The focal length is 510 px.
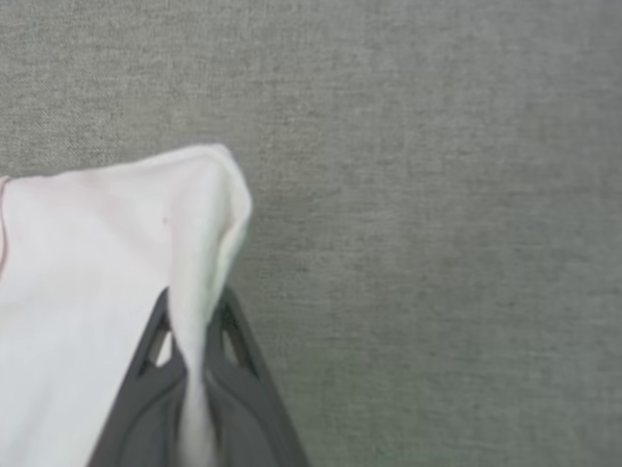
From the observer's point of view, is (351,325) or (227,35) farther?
(227,35)

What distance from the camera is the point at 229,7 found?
0.571 ft

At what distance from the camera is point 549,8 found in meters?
0.18

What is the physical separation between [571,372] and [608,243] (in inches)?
1.49

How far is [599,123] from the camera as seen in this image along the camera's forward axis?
0.17 metres

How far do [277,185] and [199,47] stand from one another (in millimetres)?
55

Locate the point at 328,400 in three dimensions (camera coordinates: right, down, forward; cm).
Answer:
(0.5, 4.7, 14.5)

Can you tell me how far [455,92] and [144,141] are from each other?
0.317 ft

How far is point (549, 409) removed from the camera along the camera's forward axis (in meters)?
0.15

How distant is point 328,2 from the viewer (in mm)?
176

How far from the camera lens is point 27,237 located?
0.432 feet

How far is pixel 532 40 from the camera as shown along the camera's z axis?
176mm

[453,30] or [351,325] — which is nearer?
[351,325]

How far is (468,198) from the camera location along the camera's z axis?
6.35 inches

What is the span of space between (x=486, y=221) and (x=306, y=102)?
63mm

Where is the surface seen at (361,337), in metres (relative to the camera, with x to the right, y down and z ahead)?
(0.014, 0.029, 0.150)

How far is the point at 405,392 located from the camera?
14.8 cm

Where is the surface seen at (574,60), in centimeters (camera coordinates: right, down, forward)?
(7.7, -5.1, 17.5)

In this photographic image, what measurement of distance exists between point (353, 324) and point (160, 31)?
0.12 meters
